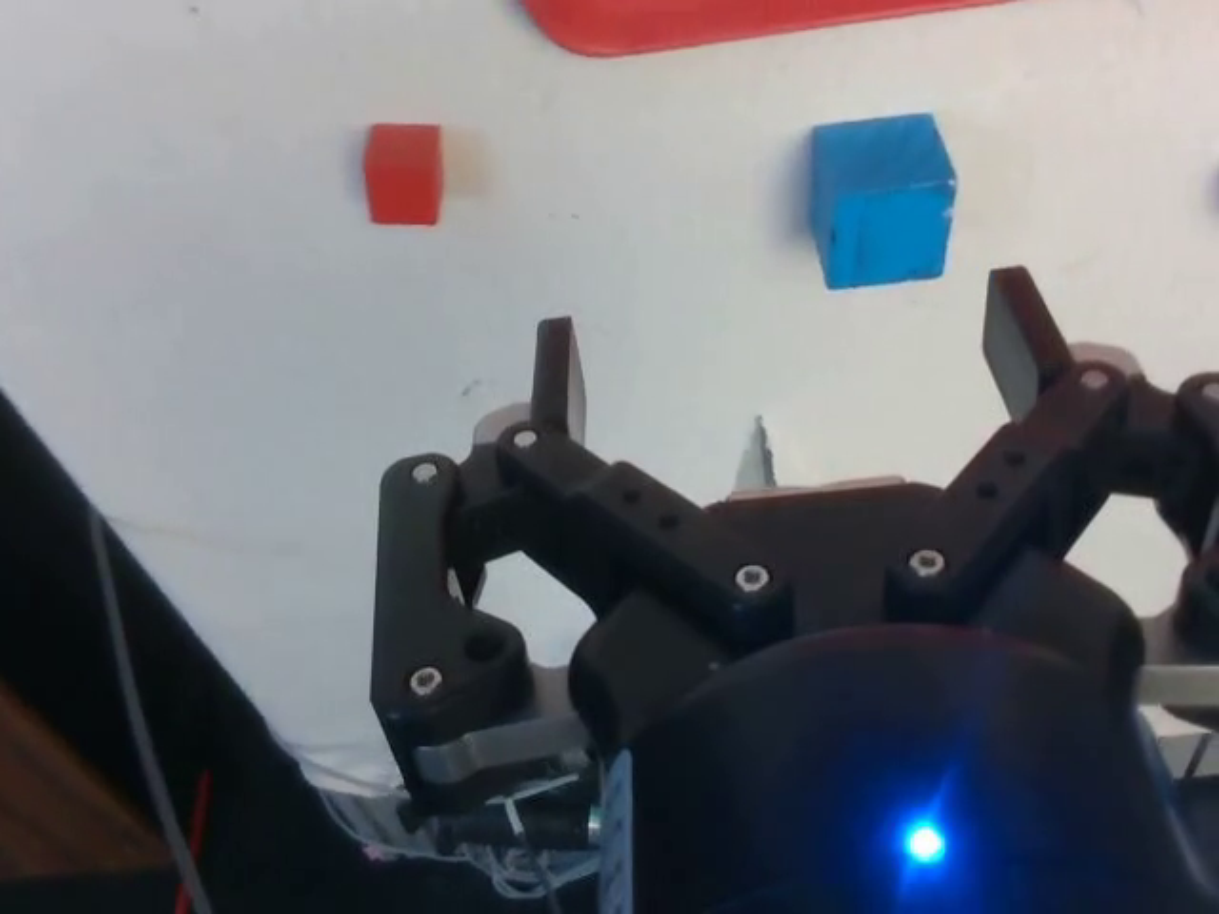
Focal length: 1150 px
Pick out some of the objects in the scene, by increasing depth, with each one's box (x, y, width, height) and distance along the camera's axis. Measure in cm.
1. blue cube: [811, 114, 145, 175], 45.3 cm
2. red cube: [364, 124, 80, 101], 46.2 cm

